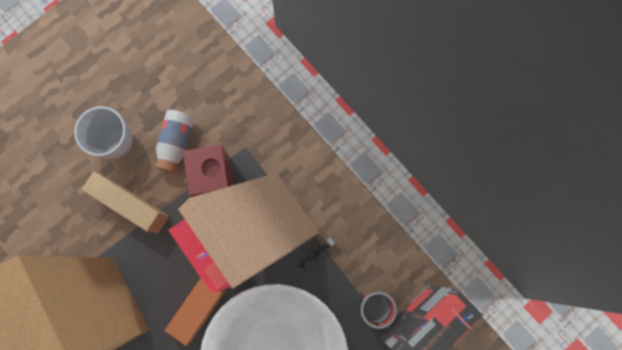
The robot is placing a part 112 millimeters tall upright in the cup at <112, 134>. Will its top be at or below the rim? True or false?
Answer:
false
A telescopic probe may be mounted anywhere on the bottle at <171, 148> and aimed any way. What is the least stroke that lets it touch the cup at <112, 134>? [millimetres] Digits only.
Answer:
38
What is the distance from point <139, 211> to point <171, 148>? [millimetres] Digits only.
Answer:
102
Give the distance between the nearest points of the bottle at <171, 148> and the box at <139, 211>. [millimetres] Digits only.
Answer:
51
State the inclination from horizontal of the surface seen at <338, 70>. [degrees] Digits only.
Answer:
90
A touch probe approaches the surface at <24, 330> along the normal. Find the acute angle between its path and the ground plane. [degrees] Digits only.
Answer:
90
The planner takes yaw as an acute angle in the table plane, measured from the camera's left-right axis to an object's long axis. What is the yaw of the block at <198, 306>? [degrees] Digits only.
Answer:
56
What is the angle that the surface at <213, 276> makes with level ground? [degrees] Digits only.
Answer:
0
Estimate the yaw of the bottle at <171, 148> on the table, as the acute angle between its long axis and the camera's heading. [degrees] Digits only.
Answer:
9
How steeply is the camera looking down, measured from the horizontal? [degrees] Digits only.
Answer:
79
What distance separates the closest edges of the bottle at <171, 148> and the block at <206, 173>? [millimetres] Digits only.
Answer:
13
